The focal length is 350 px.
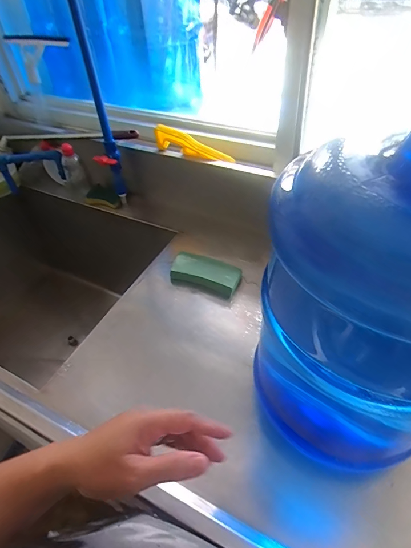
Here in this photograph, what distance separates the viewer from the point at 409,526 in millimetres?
451

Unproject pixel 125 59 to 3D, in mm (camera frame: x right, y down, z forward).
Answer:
(-259, -693, 1113)

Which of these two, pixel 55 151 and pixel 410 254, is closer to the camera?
pixel 410 254

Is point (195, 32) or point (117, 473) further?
point (195, 32)

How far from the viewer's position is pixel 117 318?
67.9cm

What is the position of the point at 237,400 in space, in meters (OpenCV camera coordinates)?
(0.053, 0.210, 0.573)

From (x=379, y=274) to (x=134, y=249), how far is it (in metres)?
1.308

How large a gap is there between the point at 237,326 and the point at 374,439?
28.9cm

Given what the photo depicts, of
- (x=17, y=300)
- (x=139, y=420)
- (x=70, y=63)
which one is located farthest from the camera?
(x=17, y=300)

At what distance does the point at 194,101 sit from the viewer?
1053mm

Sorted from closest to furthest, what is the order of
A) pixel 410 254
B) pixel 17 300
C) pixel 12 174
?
pixel 410 254
pixel 12 174
pixel 17 300

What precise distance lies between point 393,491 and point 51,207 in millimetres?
1130

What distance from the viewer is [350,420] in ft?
1.495

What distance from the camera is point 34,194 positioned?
41.62 inches

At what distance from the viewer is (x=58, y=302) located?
52.07 inches

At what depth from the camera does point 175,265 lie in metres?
0.739

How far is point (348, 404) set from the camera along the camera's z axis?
0.447 metres

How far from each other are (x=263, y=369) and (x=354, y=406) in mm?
127

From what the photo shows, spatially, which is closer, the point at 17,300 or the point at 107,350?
the point at 107,350

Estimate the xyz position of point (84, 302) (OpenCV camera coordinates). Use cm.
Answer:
(-48.6, 11.6, 138.8)

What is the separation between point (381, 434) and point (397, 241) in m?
0.286

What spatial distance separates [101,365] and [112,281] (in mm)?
938

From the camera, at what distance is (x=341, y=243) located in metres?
0.294
